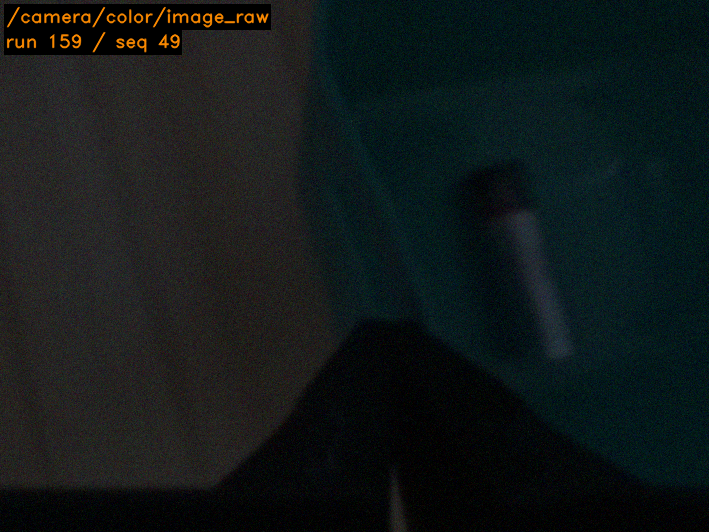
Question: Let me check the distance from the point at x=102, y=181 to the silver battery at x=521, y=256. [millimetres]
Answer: 119 mm.

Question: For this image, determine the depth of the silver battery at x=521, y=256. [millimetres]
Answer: 191 mm.

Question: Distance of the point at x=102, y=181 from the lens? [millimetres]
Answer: 177 mm.

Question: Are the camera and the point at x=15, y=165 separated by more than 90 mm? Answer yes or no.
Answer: Yes.

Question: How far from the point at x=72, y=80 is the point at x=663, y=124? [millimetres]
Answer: 177 mm.

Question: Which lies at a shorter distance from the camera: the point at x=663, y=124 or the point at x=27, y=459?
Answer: The point at x=27, y=459.

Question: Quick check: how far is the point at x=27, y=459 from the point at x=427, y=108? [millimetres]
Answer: 148 mm.

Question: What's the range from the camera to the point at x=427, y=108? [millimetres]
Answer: 194 mm.

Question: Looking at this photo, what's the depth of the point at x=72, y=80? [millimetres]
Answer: 176 mm.

